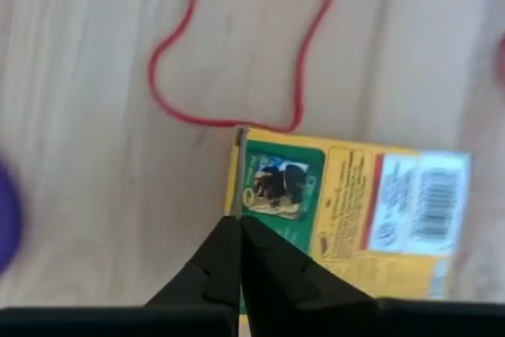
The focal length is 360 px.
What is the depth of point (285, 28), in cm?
14.4
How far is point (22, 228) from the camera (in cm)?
13.8
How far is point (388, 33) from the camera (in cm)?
14.9
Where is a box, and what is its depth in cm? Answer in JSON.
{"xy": [363, 202], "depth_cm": 13.9}
